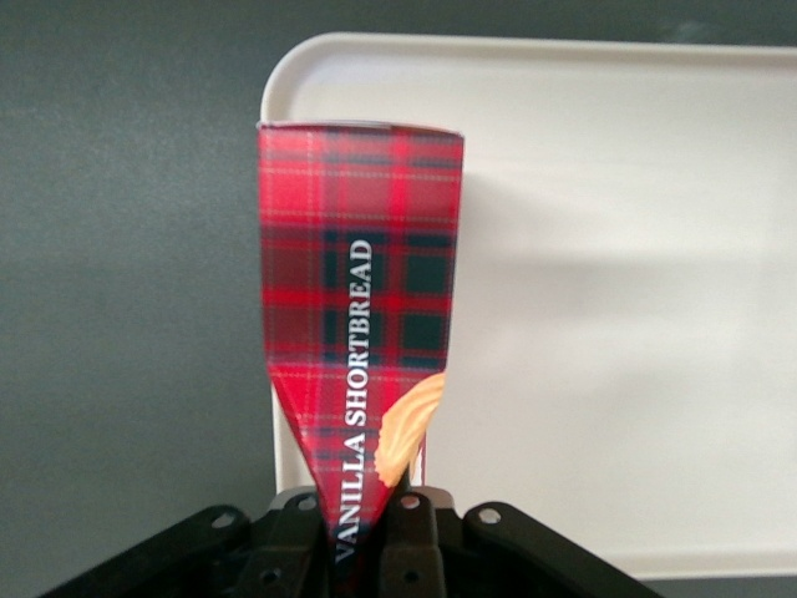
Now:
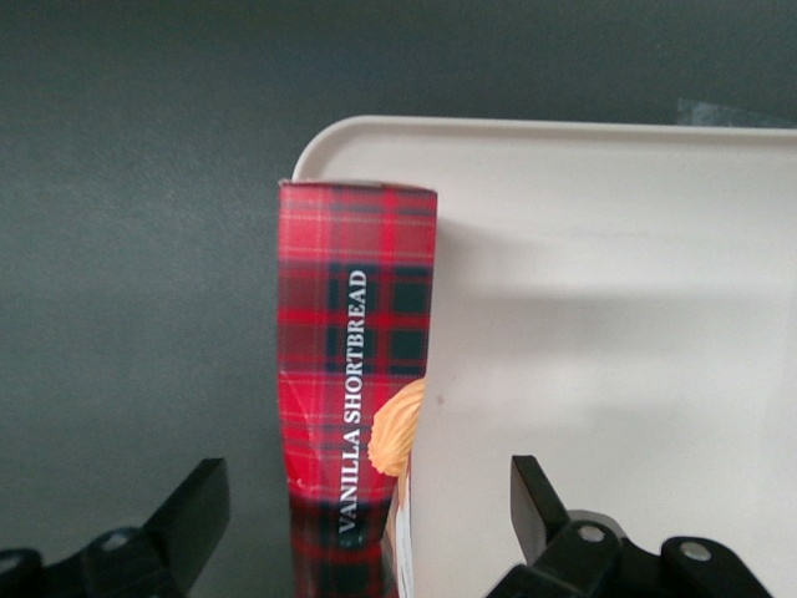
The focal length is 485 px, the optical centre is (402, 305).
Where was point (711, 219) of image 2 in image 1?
[693, 145]
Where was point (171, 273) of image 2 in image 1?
[144, 201]
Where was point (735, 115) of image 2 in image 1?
[722, 33]
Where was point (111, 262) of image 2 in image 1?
[82, 190]
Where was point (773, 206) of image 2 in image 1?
[757, 130]
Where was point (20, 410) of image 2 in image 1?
[1, 339]
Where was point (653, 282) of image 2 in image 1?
[631, 209]
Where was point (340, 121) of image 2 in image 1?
[309, 39]
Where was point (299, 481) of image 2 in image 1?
moved
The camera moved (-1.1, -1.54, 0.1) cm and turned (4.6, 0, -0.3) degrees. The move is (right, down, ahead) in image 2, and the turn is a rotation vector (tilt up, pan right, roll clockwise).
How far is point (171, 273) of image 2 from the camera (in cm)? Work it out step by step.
In image 1: (144, 201)
Lens distortion: small
Corrected for the turn = (144, 201) rotated by (-4.6, 0, 0.3) degrees = (148, 240)
Shift in y = 240 - 273 = -33 px
Pixels from centre = 240 - 305 = -65 px
Depth = (focal length · move down - pixels from centre · move ahead) / shift = (485 · (-1.54) - (-65) · 0.1) / (-33) = (-746.9 - (-6.5)) / (-33) = -740.4 / (-33) = 22.4 cm
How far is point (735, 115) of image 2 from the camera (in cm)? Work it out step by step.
In image 1: (722, 33)
Lens distortion: small
Corrected for the turn = (722, 33) rotated by (-4.6, 0, 0.3) degrees = (710, 84)
Shift in y = 84 - 115 = -31 px
Pixels from centre = 84 - 305 = -221 px
Depth = (focal length · move down - pixels from centre · move ahead) / shift = (485 · (-1.54) - (-221) · 0.1) / (-31) = (-746.9 - (-22.1)) / (-31) = -724.8 / (-31) = 23.4 cm
